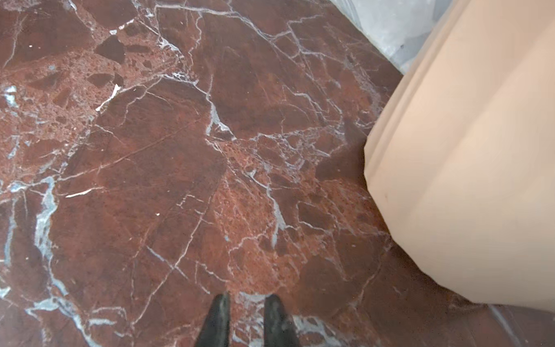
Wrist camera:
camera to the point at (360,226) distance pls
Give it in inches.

Looks like 8.3 inches.

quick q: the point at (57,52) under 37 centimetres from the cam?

yep

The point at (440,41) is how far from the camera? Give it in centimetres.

The point at (440,41) sits about 15.1 centimetres away.

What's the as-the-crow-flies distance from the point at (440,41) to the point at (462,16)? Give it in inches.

Around 0.6 inches, point to point.

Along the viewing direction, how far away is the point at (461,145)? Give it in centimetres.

Around 13.9 centimetres.

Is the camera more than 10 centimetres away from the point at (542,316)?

yep

